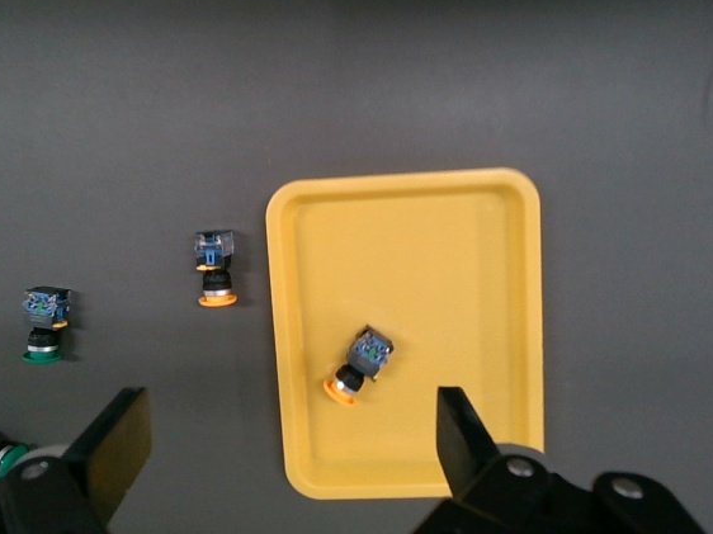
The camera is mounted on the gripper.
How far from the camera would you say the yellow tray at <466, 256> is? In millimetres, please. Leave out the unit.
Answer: 506
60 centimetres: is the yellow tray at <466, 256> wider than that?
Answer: no
